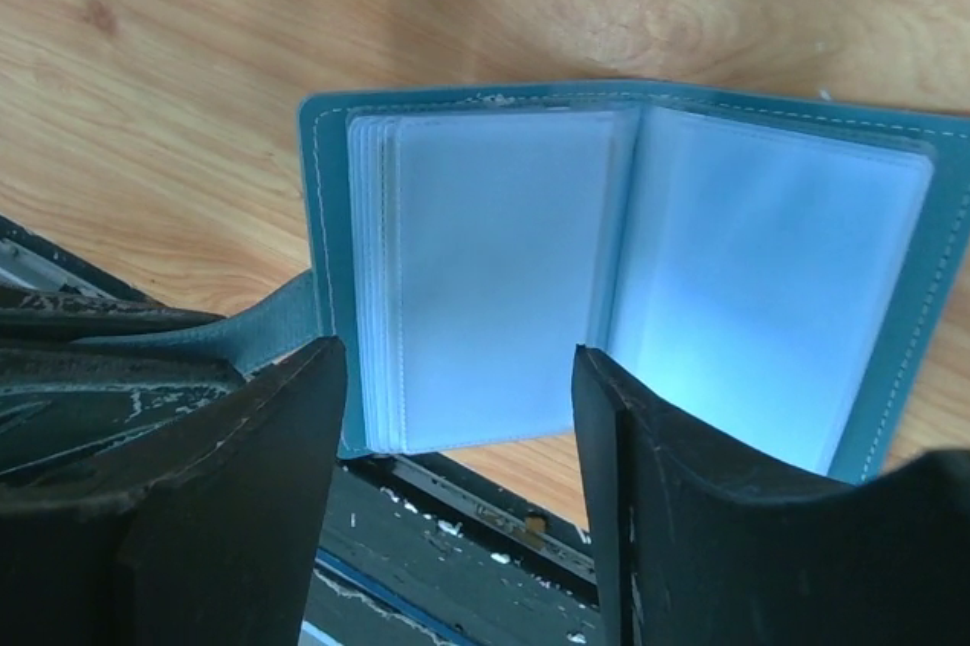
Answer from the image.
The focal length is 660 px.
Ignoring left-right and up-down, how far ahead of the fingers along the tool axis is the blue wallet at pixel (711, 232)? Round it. 1 in
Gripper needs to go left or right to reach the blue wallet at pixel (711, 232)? right
